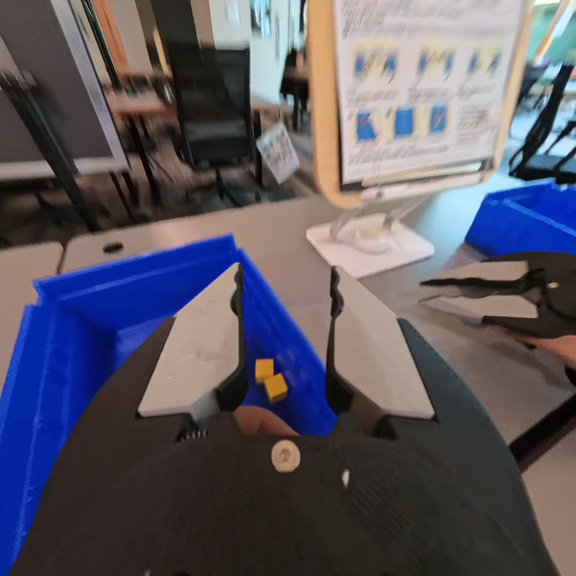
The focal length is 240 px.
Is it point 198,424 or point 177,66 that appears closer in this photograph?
point 198,424

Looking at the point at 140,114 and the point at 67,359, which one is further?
the point at 140,114

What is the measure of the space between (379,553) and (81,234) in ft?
7.47

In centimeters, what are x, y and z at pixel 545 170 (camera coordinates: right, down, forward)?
(179.9, -82.0, 168.8)

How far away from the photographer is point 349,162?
29.9 centimetres

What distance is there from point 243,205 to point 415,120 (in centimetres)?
201.3

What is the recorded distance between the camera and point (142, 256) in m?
0.28

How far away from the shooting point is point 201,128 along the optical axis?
61.14 inches

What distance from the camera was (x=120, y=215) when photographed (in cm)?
196.2

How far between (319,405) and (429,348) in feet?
0.51

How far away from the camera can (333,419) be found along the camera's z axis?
192 mm

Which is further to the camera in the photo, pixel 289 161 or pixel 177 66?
pixel 289 161

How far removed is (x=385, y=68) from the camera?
0.28 m

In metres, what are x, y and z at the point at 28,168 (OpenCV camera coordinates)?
(-0.519, -0.238, 0.483)

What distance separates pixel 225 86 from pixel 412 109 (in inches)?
62.65

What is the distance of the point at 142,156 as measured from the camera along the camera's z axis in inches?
80.17

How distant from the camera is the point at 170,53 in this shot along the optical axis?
1224 mm

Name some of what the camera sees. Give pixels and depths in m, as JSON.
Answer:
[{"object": "yellow cubes", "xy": [270, 382], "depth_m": 0.262}]
